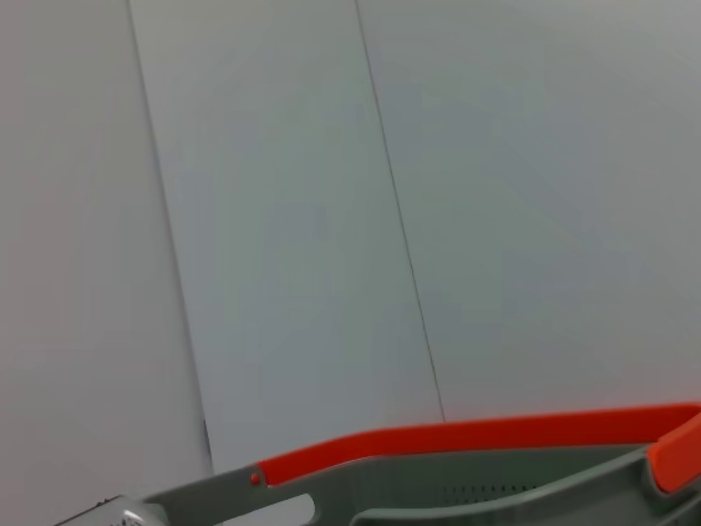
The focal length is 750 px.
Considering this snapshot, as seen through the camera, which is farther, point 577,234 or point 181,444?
point 181,444

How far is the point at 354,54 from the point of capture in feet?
2.353

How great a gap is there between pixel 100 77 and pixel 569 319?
69.4 cm

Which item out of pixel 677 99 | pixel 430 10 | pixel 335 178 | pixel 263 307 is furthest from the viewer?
pixel 263 307

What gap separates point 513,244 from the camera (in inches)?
23.82

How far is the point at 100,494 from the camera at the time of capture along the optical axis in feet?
2.840

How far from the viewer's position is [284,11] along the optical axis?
31.00 inches

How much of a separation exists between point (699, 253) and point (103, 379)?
673mm

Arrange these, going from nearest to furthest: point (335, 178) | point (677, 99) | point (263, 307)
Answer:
point (677, 99)
point (335, 178)
point (263, 307)

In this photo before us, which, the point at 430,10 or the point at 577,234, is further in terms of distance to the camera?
the point at 430,10

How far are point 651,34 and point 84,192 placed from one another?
683mm

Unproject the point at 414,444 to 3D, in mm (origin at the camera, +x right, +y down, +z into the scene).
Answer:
(57, 163, 679)

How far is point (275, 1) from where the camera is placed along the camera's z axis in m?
0.796

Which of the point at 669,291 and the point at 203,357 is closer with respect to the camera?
the point at 669,291

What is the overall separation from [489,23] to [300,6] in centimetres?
24.3

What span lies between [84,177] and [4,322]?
0.663ft

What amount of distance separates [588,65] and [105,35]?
0.687 m

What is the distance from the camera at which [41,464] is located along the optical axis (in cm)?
83.7

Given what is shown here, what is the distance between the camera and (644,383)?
1.747ft

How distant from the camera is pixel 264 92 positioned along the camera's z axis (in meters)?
0.824

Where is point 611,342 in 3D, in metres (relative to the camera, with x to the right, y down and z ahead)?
(0.189, 0.057, 0.548)

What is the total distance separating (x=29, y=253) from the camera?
2.883ft

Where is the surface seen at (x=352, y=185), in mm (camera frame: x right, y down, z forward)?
(2, -76, 737)
